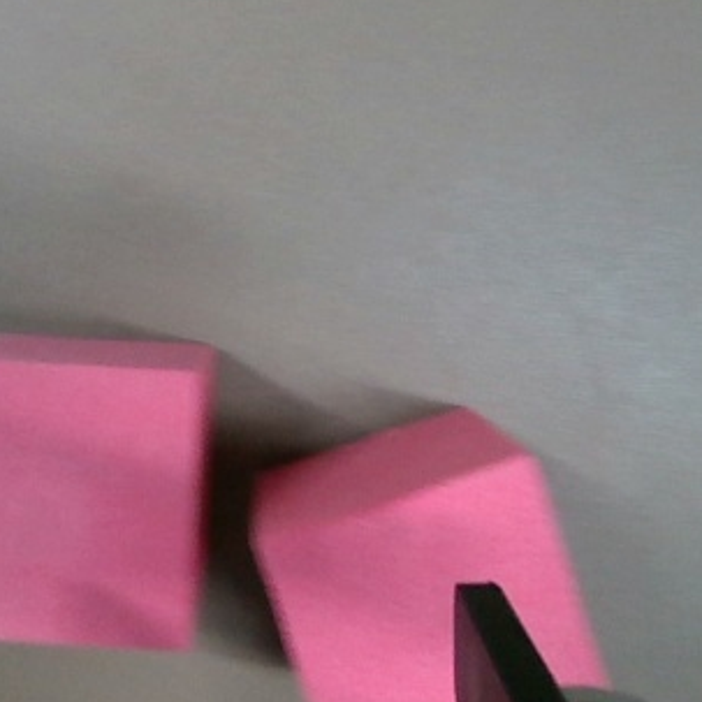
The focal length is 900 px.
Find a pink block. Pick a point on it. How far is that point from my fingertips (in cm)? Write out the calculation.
Where the fingertips would meet: at (191, 596), depth ~ 16.4 cm
Pink block: at (367, 534), depth ~ 18.6 cm
Ahead = object depth - fingertip depth = 18.6 - 16.4 = 2.2 cm
Right of the fingertips ~ 3.5 cm
Down from the fingertips ~ -0.5 cm
Total distance = sqrt(ahead**2 + right**2 + down**2) = sqrt(2.2**2 + 3.5**2 + (-0.5)**2) = 4.2 cm
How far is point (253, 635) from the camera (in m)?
0.24
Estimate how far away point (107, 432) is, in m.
0.18
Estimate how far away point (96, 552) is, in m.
0.18
